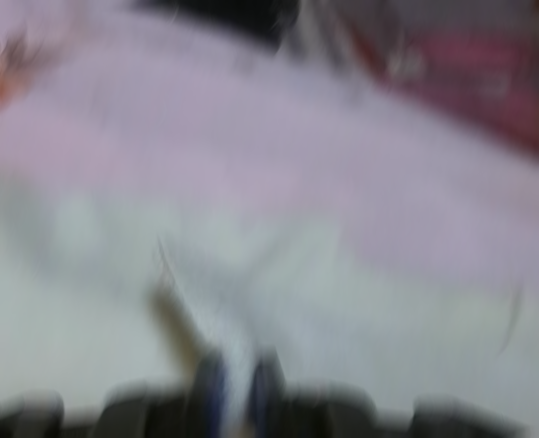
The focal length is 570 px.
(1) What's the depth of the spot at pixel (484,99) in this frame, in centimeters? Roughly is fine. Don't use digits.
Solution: one hundred thirty centimetres
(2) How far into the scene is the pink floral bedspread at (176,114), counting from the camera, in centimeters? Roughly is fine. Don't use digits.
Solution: thirty-four centimetres
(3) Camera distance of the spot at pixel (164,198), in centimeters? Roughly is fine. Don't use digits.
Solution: twenty-eight centimetres
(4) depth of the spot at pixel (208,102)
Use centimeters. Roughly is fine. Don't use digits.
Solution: thirty-six centimetres
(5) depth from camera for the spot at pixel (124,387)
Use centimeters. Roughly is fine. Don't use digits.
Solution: twenty centimetres
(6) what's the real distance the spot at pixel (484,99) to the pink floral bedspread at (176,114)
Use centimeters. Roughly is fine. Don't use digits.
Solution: one hundred fifteen centimetres
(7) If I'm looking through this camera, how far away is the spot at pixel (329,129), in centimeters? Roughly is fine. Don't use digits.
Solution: forty-one centimetres
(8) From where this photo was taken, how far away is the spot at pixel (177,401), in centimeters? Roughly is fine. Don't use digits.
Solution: eleven centimetres
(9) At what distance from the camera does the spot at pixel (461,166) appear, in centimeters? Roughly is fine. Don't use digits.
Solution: forty-seven centimetres
